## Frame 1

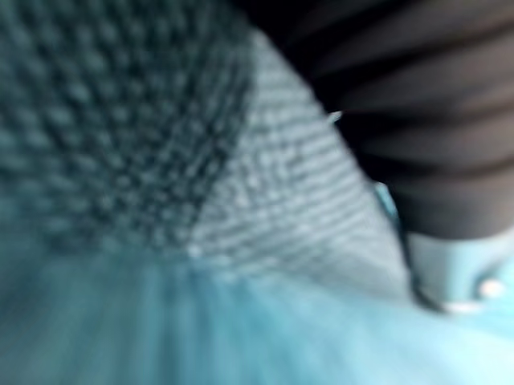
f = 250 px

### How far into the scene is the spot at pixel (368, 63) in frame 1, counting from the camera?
2.5 inches

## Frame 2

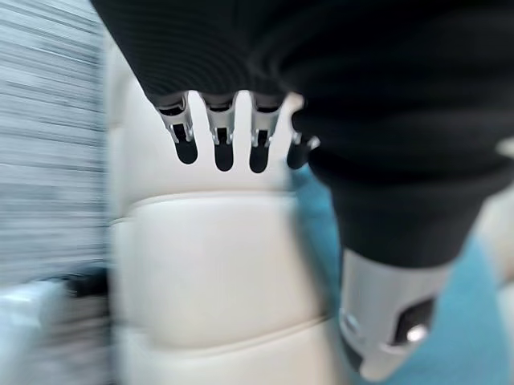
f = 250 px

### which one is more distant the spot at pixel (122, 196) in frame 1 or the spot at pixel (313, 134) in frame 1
the spot at pixel (313, 134) in frame 1

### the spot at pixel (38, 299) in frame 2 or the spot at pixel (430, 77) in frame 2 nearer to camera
the spot at pixel (430, 77) in frame 2

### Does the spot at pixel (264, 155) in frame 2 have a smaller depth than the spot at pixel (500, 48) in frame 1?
nope

